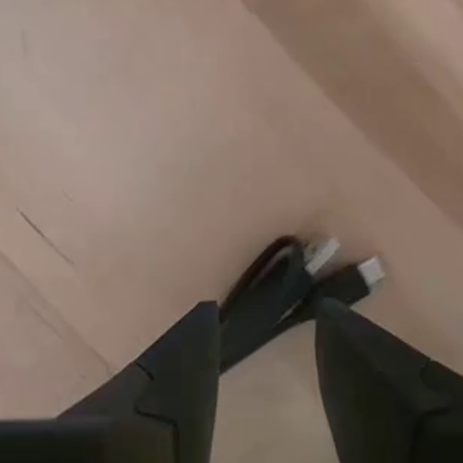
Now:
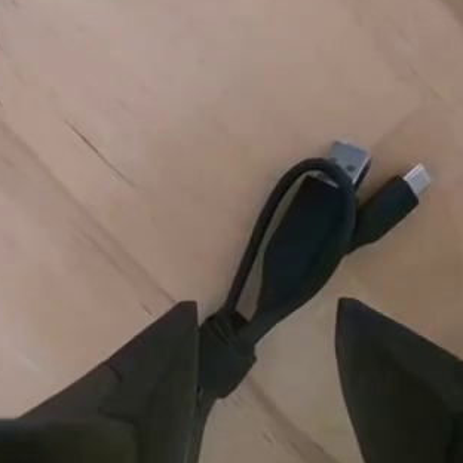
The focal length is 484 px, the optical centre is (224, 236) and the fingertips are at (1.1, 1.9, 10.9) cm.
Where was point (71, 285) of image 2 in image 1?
[21, 359]
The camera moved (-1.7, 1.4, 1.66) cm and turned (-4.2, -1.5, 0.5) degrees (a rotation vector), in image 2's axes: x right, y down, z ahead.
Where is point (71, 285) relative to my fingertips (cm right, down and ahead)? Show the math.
In image 1: (21, 359)
Lens distortion: small
Without the rotation = (21, 359) rotated by (4.2, 1.5, -0.5) degrees = (40, 322)
Disparity in y = 322 - 285 = 37 px
Pixels from centre = 322 - 236 = 86 px
Depth = (focal length * move down - pixels from centre * move ahead) / disparity = (484 * 1.4 - 86 * 1.66) / 37 = (677.6 - 142.76) / 37 = 534.84 / 37 = 14.5 cm
Right of the camera = (x - centre x) * depth / focal length = (71 - 224) * 14.5 / 484 = -4.6 cm
Down from the camera = (y - centre y) * depth / focal length = (285 - 236) * 14.5 / 484 = 1.5 cm
Offset = (right, down, depth) - fingertips = (-4.6, 1.5, 14.5) - (1.1, 1.9, 10.9) = (-5.7, -0.4, 3.6) cm
Would the fingertips close on that exact spot? no
